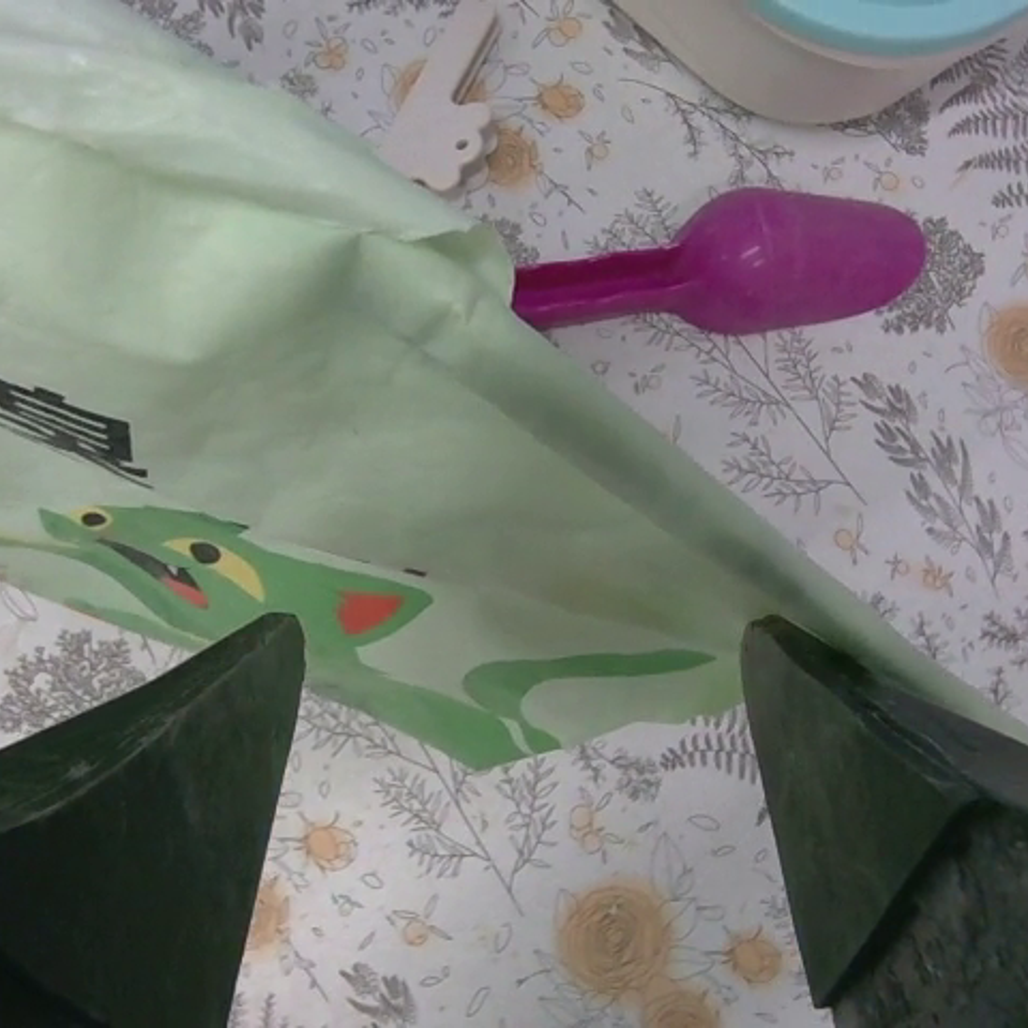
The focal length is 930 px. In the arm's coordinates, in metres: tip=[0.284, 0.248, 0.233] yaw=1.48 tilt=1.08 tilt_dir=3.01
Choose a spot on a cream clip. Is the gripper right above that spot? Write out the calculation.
Cream clip: pixel (446, 106)
Going straight down, the gripper lands at: (486, 682)
Gap right in the image: about -0.019 m
Gap up in the image: about 0.245 m
Image right, in the arm's axes = (cos(yaw), sin(yaw)) = (cos(1.48), sin(1.48)) = (0.091, 0.996)
Image up, in the arm's axes = (-sin(yaw), cos(yaw)) = (-0.996, 0.091)
Move = gap right * image right + gap up * image up = -0.019 * (0.091, 0.996) + 0.245 * (-0.996, 0.091) = (-0.246, 0.003) m
Target = tip + move = (0.284, 0.248) + (-0.246, 0.003) = (0.038, 0.251) m
Distance to move = sqrt((-0.246)^2 + 0.003^2) = 0.246 m
Lined up (within 0.02 m)? 0.246 >= 0.02, so no
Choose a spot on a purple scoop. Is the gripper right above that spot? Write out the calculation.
Purple scoop: pixel (767, 262)
Going straight down, the gripper lands at: (486, 682)
Gap right in the image: about 0.110 m
Gap up in the image: about 0.164 m
Image right, in the arm's axes = (cos(yaw), sin(yaw)) = (cos(1.48), sin(1.48)) = (0.091, 0.996)
Image up, in the arm's axes = (-sin(yaw), cos(yaw)) = (-0.996, 0.091)
Move = gap right * image right + gap up * image up = 0.110 * (0.091, 0.996) + 0.164 * (-0.996, 0.091) = (-0.153, 0.124) m
Target = tip + move = (0.284, 0.248) + (-0.153, 0.124) = (0.131, 0.372) m
Distance to move = sqrt((-0.153)^2 + 0.124^2) = 0.197 m
Lined up (within 0.02 m)? 0.197 >= 0.02, so no
